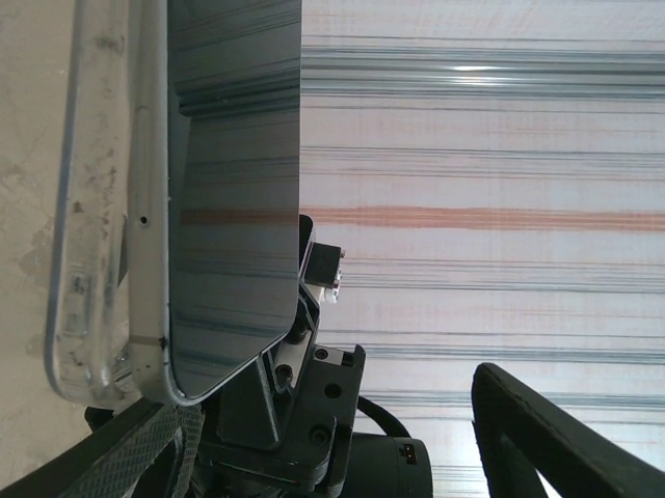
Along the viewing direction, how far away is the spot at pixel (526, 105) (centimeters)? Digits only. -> 70.6
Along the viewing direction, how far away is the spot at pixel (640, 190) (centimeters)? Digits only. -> 68.8
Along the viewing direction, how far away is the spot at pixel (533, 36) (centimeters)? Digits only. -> 61.9
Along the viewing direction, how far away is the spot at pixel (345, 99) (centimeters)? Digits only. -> 71.1
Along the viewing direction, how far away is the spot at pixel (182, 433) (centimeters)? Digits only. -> 9.1
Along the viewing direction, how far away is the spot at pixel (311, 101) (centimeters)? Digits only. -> 71.1
